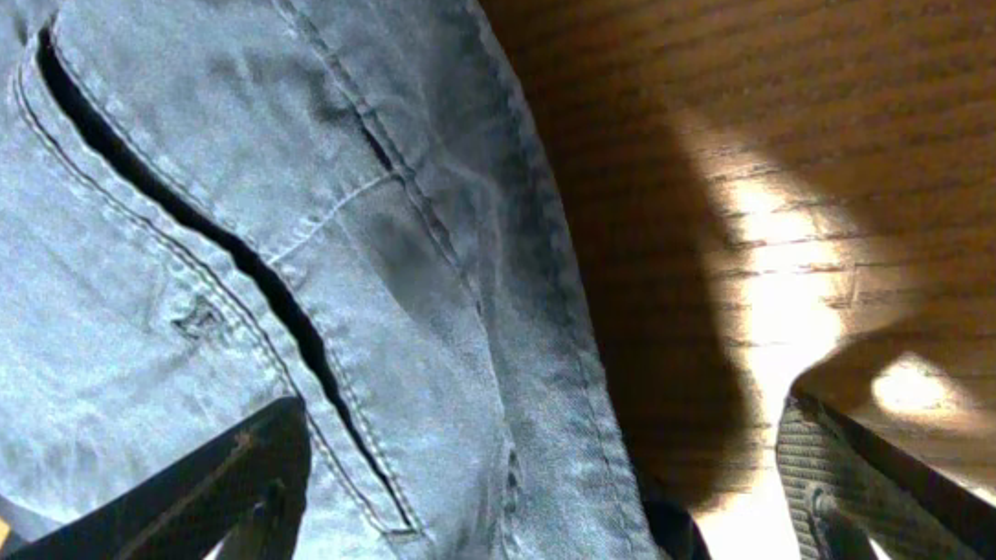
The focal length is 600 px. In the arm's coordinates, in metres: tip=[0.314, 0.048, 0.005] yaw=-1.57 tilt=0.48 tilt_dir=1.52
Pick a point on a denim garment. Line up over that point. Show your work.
Denim garment: pixel (246, 28)
Going straight down, the gripper lands at: (554, 425)
Gap right in the picture ≈ -0.065 m
Gap up in the picture ≈ 0.059 m
Picture right, in the arm's axes = (cos(yaw), sin(yaw)) = (cos(-1.57), sin(-1.57)) = (0.001, -1.000)
Picture up, in the arm's axes = (-sin(yaw), cos(yaw)) = (1.000, 0.001)
Move = gap right × picture right + gap up × picture up = -0.065 × (0.001, -1.000) + 0.059 × (1.000, 0.001) = (0.059, 0.065) m
Goal = tip + move = (0.314, 0.048) + (0.059, 0.065) = (0.373, 0.113) m
Distance to move = √(0.059² + 0.065²) = 0.088 m
Already lined up (within 0.02 m)? 0.088 ≥ 0.02, so no
